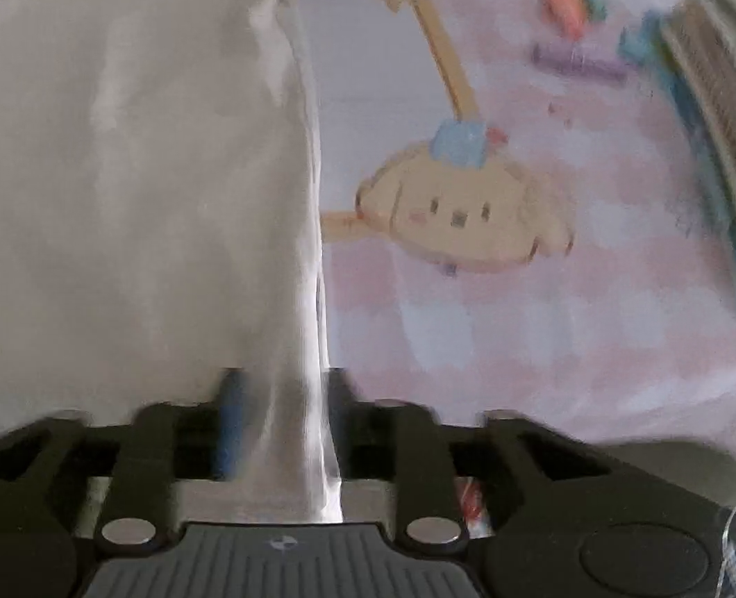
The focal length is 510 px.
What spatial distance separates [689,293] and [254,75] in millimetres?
251

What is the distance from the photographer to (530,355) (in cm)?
20.1

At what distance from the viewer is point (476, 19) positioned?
1.010 ft

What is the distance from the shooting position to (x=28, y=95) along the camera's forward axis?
22.3 cm

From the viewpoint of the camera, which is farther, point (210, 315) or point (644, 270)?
point (644, 270)

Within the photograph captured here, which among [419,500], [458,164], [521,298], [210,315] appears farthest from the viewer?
[458,164]

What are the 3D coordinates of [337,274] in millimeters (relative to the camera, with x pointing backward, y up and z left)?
(-205, 10, 12)

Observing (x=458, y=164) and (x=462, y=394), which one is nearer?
(x=462, y=394)

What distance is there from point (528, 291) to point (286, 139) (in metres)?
0.127

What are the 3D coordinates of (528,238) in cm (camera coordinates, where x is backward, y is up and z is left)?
(-22.7, 2.6, -7.3)

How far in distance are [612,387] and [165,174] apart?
0.214m

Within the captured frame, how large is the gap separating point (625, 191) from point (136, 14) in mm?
305

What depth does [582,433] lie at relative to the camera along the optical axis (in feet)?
0.629

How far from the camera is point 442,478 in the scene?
7.3 cm

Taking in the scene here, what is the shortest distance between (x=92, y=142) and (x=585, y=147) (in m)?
0.259

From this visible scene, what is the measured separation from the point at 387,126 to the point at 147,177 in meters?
0.118

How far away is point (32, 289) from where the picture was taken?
7.04 inches

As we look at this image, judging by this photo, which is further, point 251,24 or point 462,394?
point 251,24

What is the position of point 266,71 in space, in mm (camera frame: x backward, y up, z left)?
(-248, 118, 50)

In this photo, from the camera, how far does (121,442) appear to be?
0.250ft

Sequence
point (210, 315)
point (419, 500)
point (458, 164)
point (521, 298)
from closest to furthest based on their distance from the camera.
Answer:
point (419, 500) < point (210, 315) < point (521, 298) < point (458, 164)

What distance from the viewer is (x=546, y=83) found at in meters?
0.285

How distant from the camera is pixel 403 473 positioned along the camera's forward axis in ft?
0.243
